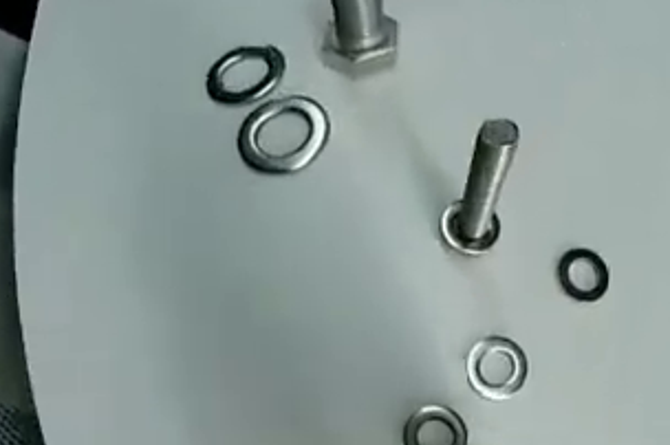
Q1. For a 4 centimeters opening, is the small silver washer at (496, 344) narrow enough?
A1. Yes.

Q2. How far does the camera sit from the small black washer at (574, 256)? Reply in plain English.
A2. 15.1 centimeters or so.

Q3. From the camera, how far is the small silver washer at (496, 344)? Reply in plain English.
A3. That's 14.3 centimeters.

